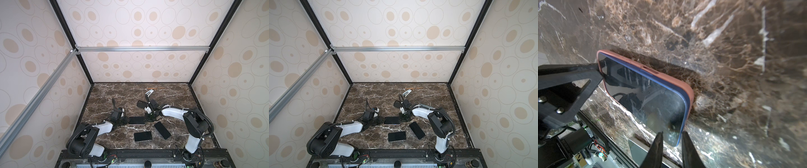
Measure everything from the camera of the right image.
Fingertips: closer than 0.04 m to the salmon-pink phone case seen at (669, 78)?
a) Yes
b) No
b) No
